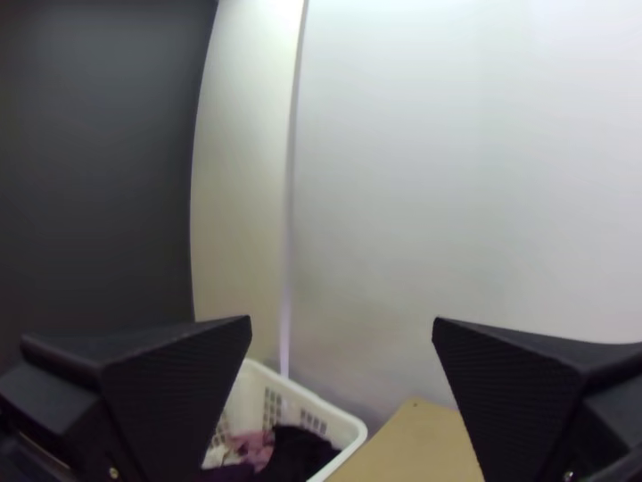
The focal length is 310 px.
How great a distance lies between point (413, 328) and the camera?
65.6cm

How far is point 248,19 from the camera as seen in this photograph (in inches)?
34.75

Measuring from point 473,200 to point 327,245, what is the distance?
0.37 meters

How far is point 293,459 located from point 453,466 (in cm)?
32.1

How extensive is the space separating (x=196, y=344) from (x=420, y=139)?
630mm

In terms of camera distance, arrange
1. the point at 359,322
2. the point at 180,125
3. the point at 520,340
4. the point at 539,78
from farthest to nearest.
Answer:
the point at 180,125 > the point at 359,322 > the point at 539,78 > the point at 520,340

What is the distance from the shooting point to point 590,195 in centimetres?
39.8

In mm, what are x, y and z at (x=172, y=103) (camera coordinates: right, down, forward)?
(-577, -528, 1001)

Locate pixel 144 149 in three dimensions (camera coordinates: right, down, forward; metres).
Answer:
(-0.650, -0.333, 0.956)

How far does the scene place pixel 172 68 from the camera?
3.143 ft

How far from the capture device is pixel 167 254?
1107mm

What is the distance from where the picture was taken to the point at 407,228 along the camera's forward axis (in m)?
0.64

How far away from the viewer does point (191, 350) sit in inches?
2.69

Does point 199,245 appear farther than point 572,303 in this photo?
Yes

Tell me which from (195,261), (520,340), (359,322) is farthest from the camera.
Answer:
(195,261)

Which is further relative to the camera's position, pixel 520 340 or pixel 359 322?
pixel 359 322

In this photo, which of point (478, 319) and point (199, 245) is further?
point (199, 245)

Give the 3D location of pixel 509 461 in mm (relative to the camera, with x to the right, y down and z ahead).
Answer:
(47, 56, 52)

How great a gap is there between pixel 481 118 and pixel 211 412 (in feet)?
2.07

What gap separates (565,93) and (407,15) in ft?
1.32

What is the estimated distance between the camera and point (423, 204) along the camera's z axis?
2.018 feet

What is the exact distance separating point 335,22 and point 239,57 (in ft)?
1.32

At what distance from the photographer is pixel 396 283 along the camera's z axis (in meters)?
0.67
